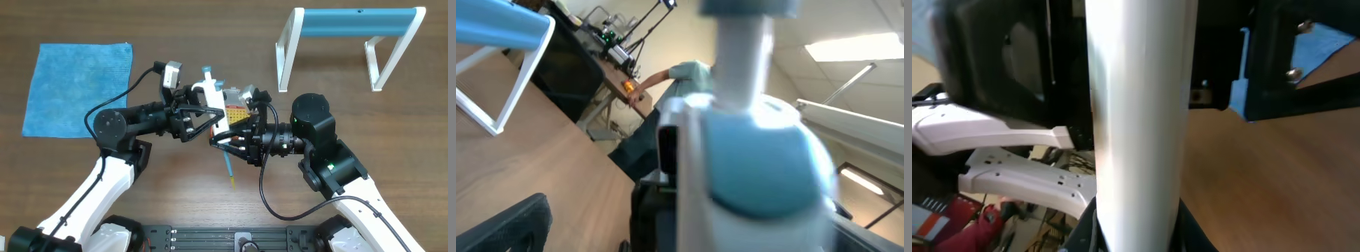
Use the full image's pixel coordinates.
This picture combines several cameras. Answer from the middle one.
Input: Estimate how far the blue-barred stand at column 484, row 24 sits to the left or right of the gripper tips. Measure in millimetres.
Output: left 263 mm
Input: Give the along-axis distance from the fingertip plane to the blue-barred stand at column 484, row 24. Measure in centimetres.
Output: 27.3 cm
